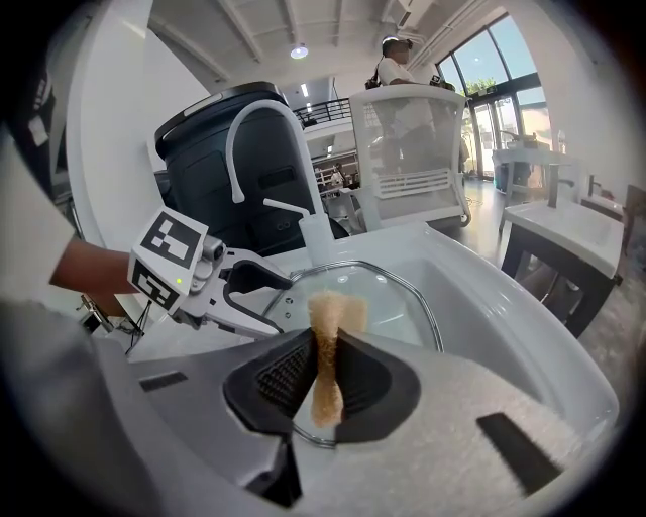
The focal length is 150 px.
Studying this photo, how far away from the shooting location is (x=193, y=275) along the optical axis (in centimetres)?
13.1

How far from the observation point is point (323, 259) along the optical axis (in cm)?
29.0

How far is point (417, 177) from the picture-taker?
50.8cm

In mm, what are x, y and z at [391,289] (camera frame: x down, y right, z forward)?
(80, 130, 295)

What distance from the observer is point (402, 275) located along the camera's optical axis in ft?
0.93

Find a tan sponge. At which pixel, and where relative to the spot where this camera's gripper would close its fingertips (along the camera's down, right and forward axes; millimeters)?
(326,343), offset (13, 6, -8)

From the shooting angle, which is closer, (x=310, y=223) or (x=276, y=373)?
(x=276, y=373)

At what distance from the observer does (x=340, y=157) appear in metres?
4.95

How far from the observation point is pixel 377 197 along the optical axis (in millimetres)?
561

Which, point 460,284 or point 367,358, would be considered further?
point 460,284

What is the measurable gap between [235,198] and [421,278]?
0.45 m

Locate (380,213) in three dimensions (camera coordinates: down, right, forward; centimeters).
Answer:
(-14.5, 20.1, 56.0)

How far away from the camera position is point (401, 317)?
0.31 m

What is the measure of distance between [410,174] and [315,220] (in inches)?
18.96

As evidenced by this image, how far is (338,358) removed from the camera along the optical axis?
0.317ft

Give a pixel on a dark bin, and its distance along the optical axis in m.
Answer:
(222,140), 0.361 m

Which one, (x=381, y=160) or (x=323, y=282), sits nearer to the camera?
(x=323, y=282)

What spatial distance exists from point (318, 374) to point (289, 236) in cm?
48.0

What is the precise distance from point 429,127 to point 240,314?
2.375ft
